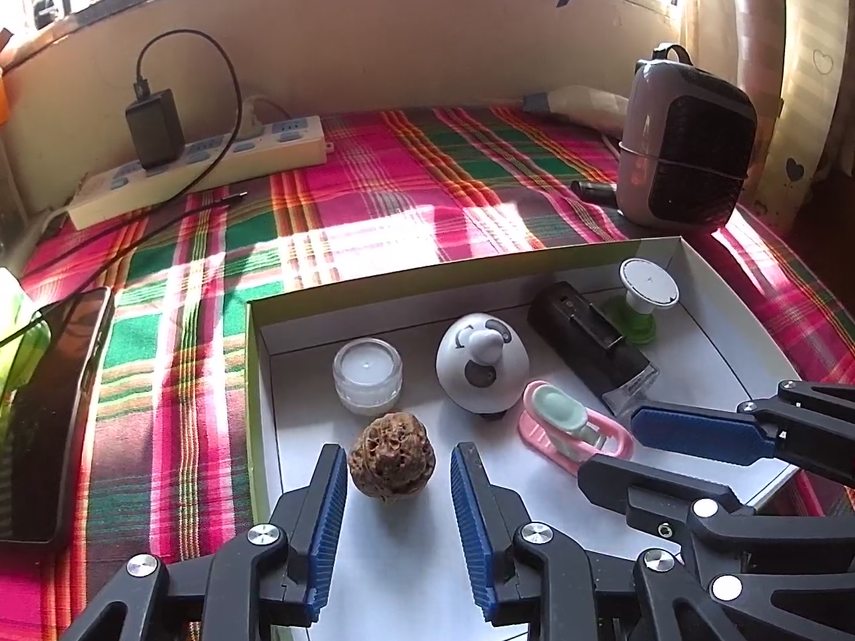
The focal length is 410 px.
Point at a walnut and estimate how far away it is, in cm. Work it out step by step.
Pixel: (392, 458)
Edge pixels: (376, 419), (403, 495)
Size in pixels = sqrt((403 - 376)**2 + (495 - 419)**2) = 81 px
Real size ~ 2.7 cm
Distance from the camera = focal length * real size / size in pixels = 410 * 2.7 / 81 = 13.7 cm
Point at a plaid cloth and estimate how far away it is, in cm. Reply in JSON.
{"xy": [410, 188], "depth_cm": 29.2}
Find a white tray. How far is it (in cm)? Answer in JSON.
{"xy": [399, 621], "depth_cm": 11.4}
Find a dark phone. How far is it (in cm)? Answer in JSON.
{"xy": [55, 426], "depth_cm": 15.1}
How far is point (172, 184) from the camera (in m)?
0.297
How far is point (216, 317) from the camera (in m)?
0.205
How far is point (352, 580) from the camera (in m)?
0.123
